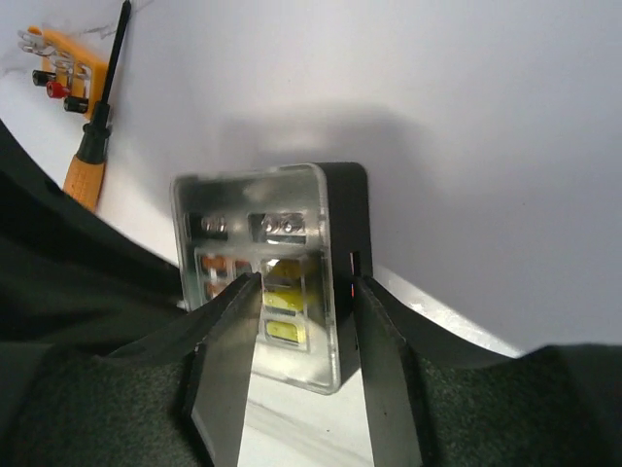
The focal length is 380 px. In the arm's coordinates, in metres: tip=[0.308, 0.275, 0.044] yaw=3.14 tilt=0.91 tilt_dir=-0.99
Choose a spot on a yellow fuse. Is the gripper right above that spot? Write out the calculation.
Yellow fuse: pixel (286, 331)
Spot straight below the gripper: (299, 282)
Error right in the picture ~ -0.004 m
Error up in the picture ~ -0.020 m
Picture right, in the arm's axes = (cos(yaw), sin(yaw)) = (cos(3.14), sin(3.14)) = (-1.000, 0.002)
Picture up, in the arm's axes = (-sin(yaw), cos(yaw)) = (-0.002, -1.000)
Move = error right * picture right + error up * picture up = -0.004 * (-1.000, 0.002) + (-0.020) * (-0.002, -1.000) = (0.004, 0.020) m
Target = tip + move = (0.308, 0.275) + (0.004, 0.020) = (0.312, 0.295) m
Distance to move = sqrt(0.004**2 + 0.020**2) = 0.02040 m
Lined up (within 0.02 m)? 0.02040 >= 0.02, so no
